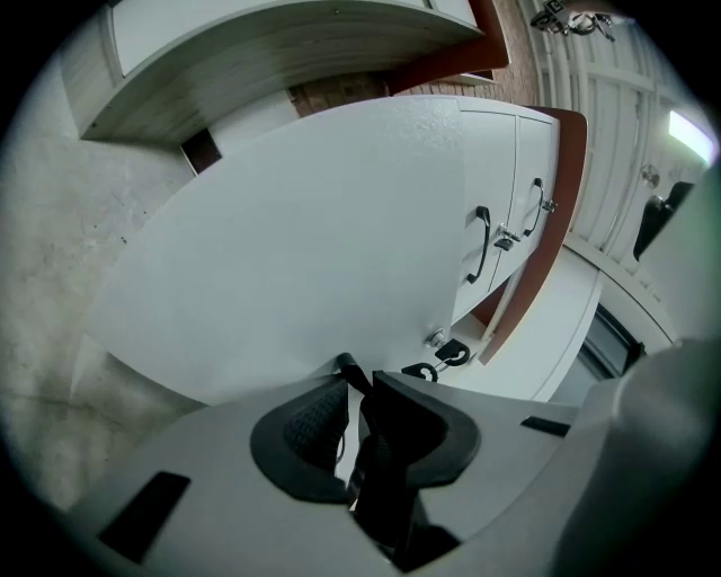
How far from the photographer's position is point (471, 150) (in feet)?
0.356

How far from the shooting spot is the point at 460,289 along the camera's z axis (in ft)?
0.756

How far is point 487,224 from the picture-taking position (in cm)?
15.0

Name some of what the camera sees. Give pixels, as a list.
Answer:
- slim black handle [349, 372]

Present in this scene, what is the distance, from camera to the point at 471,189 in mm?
134

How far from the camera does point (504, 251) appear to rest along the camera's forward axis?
0.237 metres

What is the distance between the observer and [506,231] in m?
0.184

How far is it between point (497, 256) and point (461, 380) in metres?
1.034

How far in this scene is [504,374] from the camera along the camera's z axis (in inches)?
33.46

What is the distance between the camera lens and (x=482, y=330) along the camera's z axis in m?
0.710

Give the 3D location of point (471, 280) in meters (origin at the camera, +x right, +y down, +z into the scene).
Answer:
(0.158, -0.014, 0.216)

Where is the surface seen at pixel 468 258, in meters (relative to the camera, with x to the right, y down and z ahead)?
(0.139, -0.040, 0.196)
